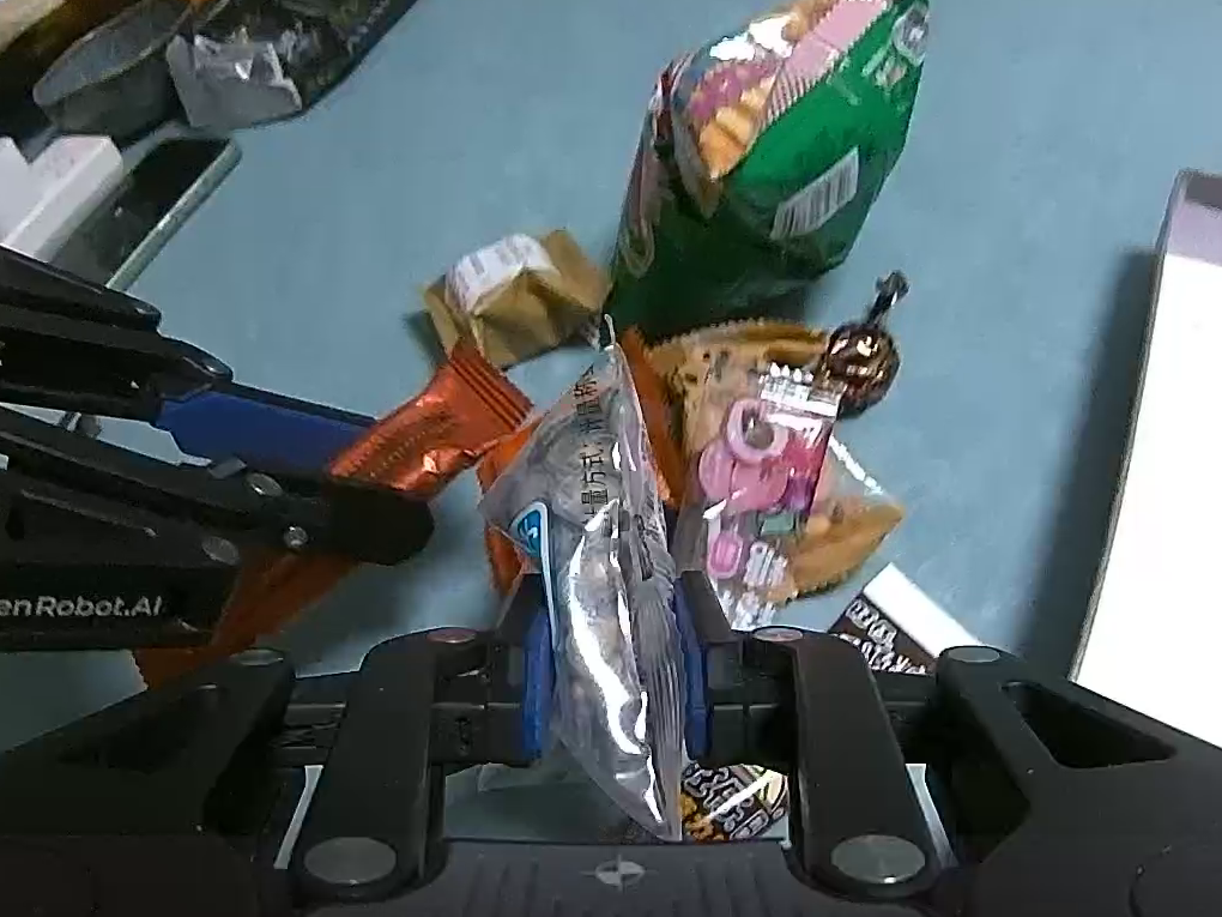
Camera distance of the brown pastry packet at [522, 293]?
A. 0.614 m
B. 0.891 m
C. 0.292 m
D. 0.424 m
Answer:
C.
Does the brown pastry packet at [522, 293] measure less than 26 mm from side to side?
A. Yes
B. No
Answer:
B.
